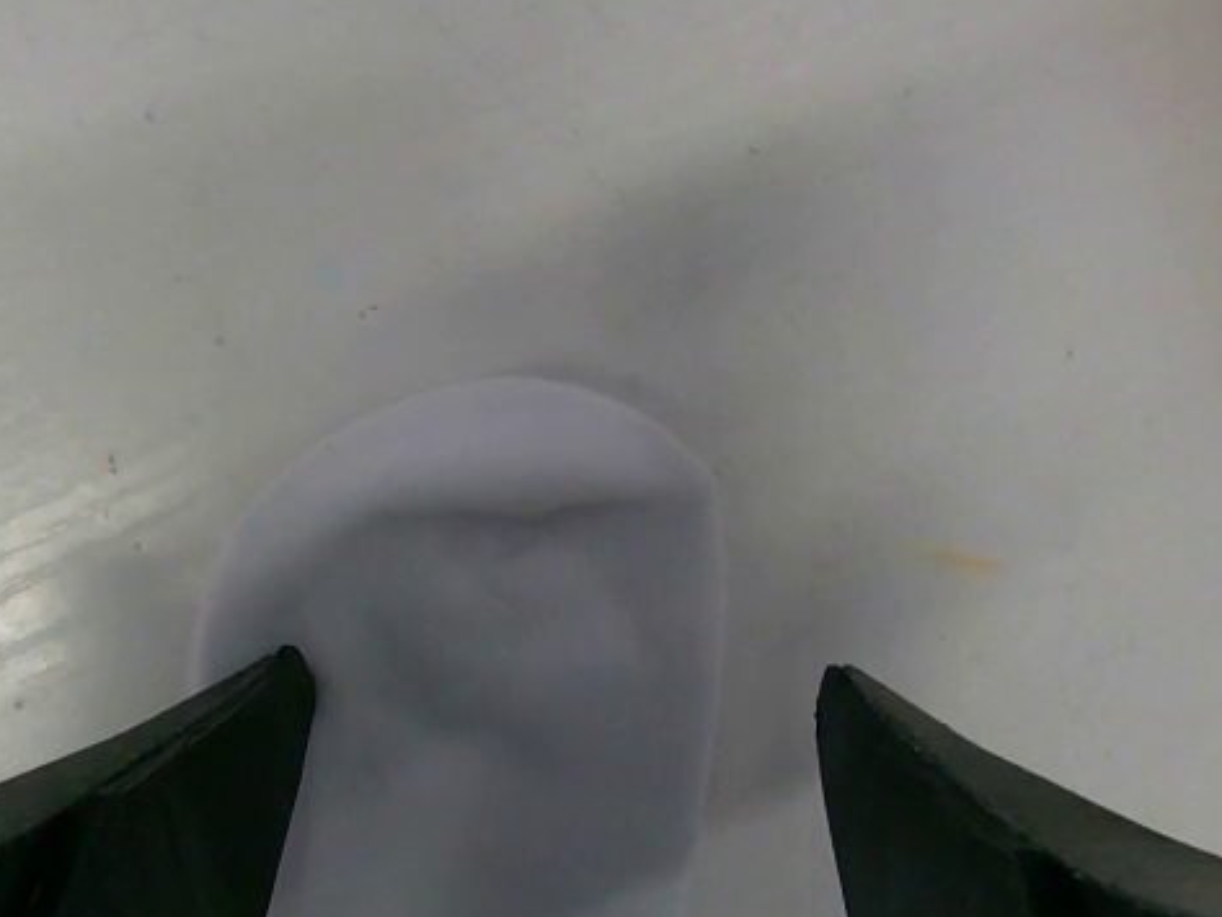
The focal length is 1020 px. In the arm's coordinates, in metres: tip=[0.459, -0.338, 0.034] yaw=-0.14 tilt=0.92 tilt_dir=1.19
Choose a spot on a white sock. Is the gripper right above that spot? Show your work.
White sock: pixel (492, 569)
Spot straight below the gripper: (535, 673)
Gap right in the picture ≈ -0.007 m
Gap up in the picture ≈ 0.016 m
Picture right, in the arm's axes = (cos(yaw), sin(yaw)) = (cos(-0.14), sin(-0.14)) = (0.990, -0.140)
Picture up, in the arm's axes = (-sin(yaw), cos(yaw)) = (0.140, 0.990)
Move = gap right × picture right + gap up × picture up = -0.007 × (0.990, -0.140) + 0.016 × (0.140, 0.990) = (-0.005, 0.017) m
Goal = tip + move = (0.459, -0.338) + (-0.005, 0.017) = (0.454, -0.321) m
Distance to move = √((-0.005)² + 0.017²) = 0.018 m
Lined up (within 0.02 m)? 0.018 < 0.02, so yes
